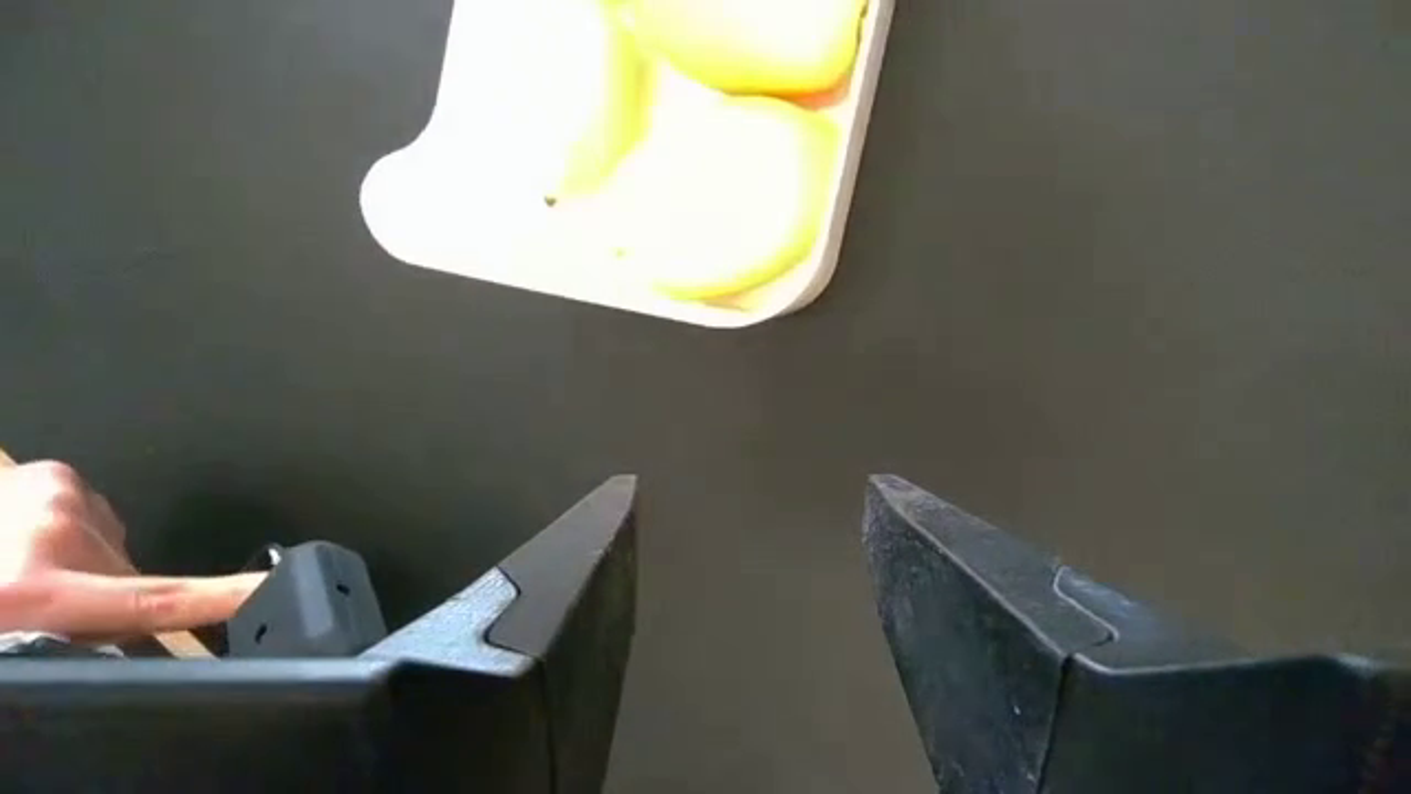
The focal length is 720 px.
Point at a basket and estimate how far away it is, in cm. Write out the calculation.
Position in the image: (422, 210)
Endpoints: (439, 91), (856, 175)
Apparent size = √((856 − 439)² + (175 − 91)²) = 425 px
Real size ≈ 13.8 cm
Distance = focal length × real size ÷ apparent size = 720 × 13.8 ÷ 425 = 23.4 cm
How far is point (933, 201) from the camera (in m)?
0.240
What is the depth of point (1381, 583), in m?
0.210
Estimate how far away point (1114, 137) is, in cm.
22.4
